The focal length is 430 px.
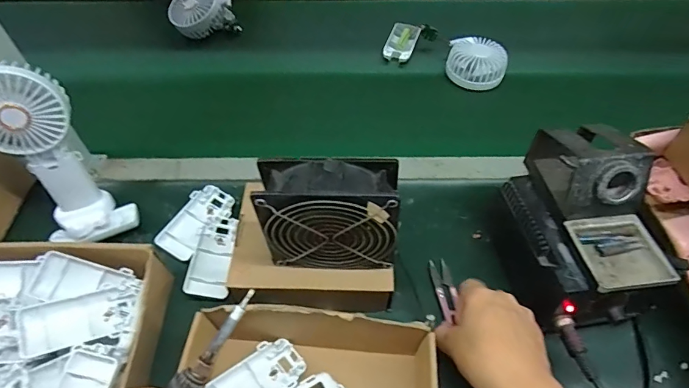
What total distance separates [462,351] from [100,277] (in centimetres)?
34.7

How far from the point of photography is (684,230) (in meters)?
0.483

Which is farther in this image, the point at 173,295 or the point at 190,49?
the point at 190,49

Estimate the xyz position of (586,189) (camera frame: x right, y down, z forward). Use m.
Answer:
(0.211, -0.004, 0.378)

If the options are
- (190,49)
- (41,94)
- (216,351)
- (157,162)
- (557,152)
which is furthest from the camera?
(190,49)

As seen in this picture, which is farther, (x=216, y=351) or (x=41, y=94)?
(x=41, y=94)

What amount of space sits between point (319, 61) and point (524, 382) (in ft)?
1.954

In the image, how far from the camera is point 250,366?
1.340ft

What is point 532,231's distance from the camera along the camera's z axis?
42.0 centimetres

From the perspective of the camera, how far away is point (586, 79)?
2.367ft

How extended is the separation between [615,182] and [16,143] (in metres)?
0.572

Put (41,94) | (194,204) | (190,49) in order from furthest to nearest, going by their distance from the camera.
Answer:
(190,49) > (194,204) > (41,94)

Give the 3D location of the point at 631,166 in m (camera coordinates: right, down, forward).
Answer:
(0.242, -0.023, 0.366)

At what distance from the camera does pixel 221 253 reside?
48.7cm

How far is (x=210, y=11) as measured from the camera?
0.710 metres

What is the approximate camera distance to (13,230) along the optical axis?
0.518 m

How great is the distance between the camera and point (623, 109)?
66.5 cm

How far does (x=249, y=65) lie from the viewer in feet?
2.373

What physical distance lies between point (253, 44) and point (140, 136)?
10.26 inches

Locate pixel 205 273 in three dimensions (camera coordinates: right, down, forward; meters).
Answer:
(-0.151, 0.086, 0.470)

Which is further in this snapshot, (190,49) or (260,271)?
(190,49)

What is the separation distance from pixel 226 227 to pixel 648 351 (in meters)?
0.462

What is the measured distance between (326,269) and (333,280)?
0.013 m
